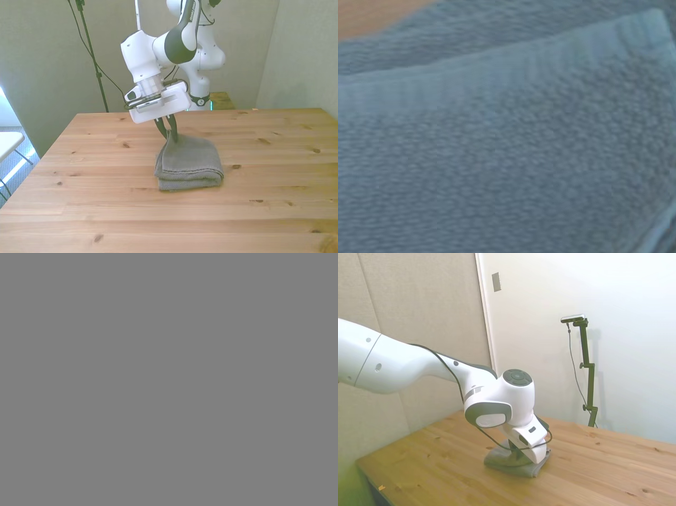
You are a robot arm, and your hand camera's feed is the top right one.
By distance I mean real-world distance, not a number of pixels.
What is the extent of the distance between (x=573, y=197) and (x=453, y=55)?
0.083 meters

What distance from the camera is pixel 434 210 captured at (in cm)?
21.7

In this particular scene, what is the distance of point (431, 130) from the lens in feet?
0.730

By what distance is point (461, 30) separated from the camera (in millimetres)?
241

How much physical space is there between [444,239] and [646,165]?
81 mm

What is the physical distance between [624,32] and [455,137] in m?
0.077

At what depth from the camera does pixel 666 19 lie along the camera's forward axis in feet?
0.702

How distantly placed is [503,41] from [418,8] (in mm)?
54

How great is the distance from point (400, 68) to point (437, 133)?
0.042 meters

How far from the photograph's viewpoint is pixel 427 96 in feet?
0.761

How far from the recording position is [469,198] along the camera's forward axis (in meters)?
0.215

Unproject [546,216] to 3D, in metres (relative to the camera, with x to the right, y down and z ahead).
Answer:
(0.014, 0.033, 0.206)

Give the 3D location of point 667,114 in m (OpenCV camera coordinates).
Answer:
(0.058, -0.004, 0.206)

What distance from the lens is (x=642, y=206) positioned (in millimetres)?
203

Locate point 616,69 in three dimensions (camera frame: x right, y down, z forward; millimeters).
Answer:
(42, -22, 213)

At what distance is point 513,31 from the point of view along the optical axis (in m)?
0.235

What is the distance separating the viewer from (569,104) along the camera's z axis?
0.714ft

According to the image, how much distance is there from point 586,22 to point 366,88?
0.098m
